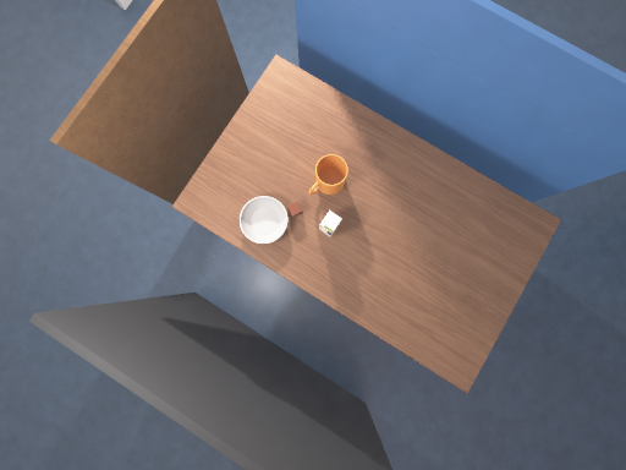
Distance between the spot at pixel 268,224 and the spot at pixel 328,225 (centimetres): 18.7
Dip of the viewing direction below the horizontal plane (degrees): 83
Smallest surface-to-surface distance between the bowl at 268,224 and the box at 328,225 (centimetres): 8.9
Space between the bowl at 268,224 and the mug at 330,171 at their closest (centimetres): 7.8
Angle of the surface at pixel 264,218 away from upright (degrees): 90
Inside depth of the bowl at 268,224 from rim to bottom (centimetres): 2.9
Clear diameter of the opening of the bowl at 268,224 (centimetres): 12.6
